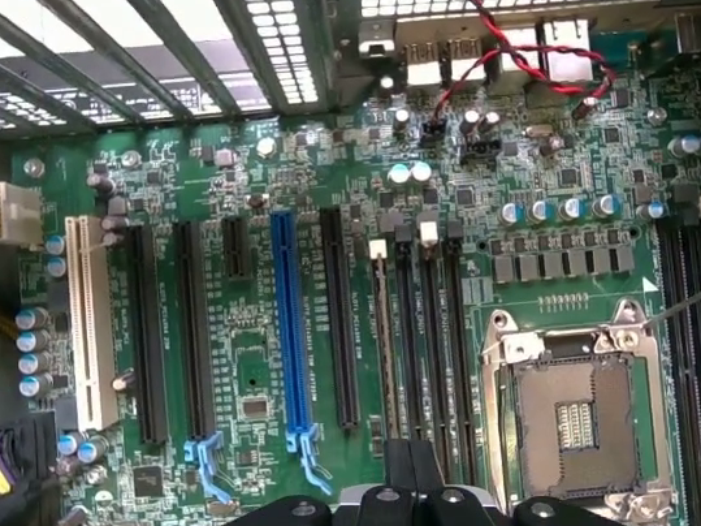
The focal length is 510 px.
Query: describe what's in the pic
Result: A black gripper is over a green computer motherboard with expansion slots, memory slots, a metal-framed CPU socket and a twisted red and black wire.
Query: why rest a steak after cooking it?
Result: So it keeps more of its juices
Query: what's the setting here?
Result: It's the inside of an open computer case.
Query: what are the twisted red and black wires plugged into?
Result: A small black connector on the board
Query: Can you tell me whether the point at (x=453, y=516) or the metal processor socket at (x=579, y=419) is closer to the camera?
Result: point at (x=453, y=516)
